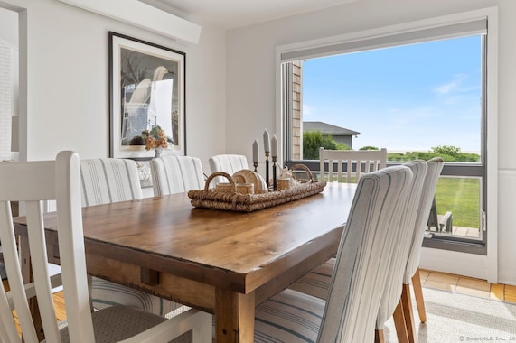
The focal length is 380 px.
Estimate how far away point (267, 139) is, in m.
1.777
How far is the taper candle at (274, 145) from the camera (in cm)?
183.8
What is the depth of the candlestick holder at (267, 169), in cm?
194.9
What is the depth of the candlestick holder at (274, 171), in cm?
193.5
